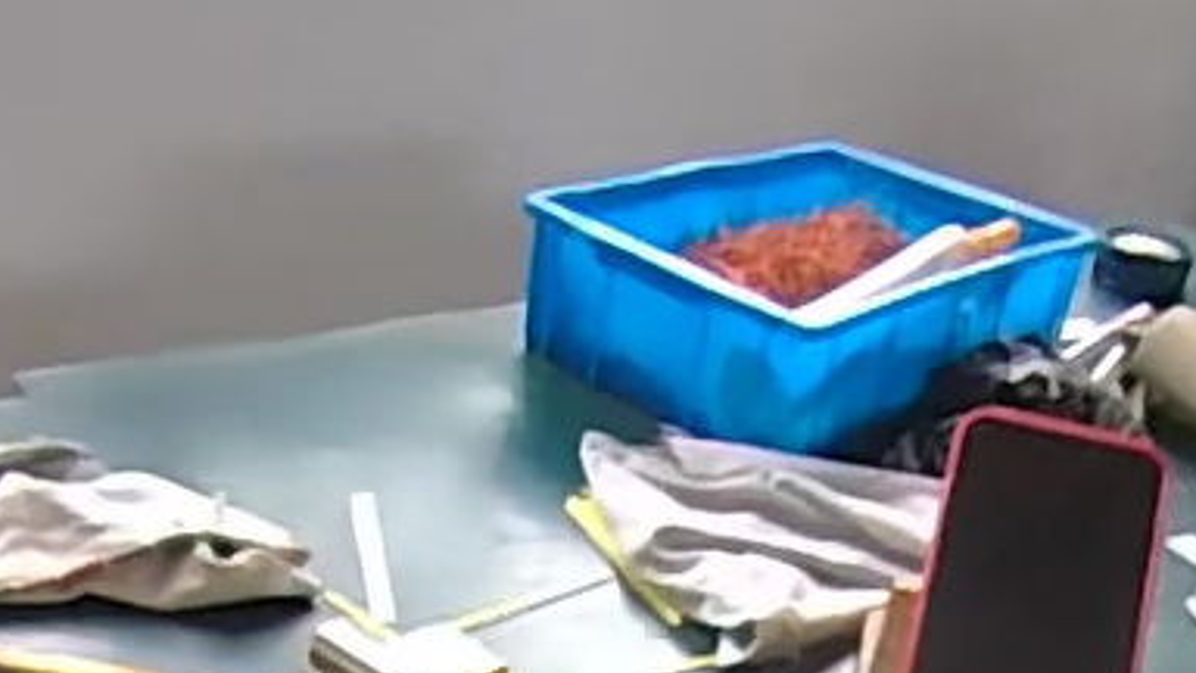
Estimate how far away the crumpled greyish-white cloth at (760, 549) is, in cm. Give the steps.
Endpoints: (581, 515), (922, 574)
Actual size: about 15.4 cm
Size in pixels = sqrt((922 - 581)^2 + (574 - 515)^2) = 346 px
Focal length: about 1870 px
Distance from the camera = focal length * actual size / size in pixels = 1870 * 15.4 / 346 = 83.2 cm
